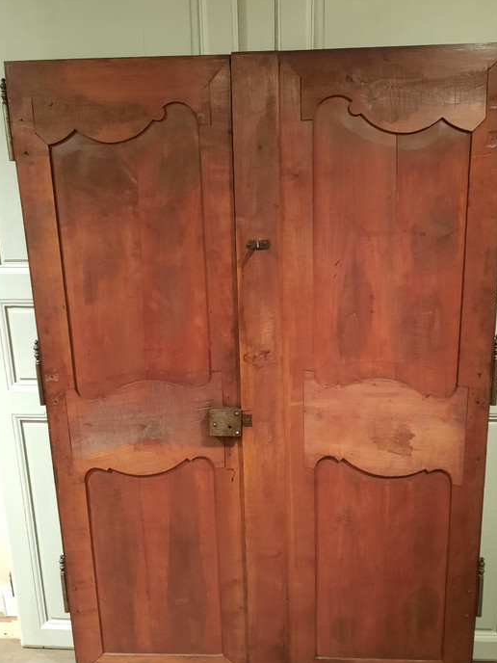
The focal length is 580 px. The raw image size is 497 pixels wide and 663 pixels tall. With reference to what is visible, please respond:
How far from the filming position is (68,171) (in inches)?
67.1

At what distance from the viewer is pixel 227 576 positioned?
1.91m

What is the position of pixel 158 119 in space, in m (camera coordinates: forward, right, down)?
(1.65, -0.25, -0.59)

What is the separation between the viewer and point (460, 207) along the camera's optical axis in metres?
1.62

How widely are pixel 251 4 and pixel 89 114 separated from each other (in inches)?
21.7

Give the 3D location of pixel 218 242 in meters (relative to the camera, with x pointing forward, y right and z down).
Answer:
(1.70, -0.09, -0.26)

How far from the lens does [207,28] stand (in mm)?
1676

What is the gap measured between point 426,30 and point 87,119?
98cm

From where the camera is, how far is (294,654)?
194 cm

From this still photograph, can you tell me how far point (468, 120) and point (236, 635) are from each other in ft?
5.80

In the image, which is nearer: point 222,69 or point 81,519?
point 222,69

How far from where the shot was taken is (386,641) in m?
1.91

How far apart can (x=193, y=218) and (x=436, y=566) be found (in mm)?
1341

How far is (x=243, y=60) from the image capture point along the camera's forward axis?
5.22ft

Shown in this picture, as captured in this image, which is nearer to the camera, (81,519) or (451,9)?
(451,9)

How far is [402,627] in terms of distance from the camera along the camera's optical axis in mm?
1890

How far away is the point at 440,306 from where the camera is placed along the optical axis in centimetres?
168

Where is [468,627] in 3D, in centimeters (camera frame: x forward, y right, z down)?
(185, 72, 97)

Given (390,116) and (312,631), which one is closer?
(390,116)

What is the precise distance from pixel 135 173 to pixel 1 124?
1.51 feet

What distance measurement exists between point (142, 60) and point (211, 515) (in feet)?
4.50
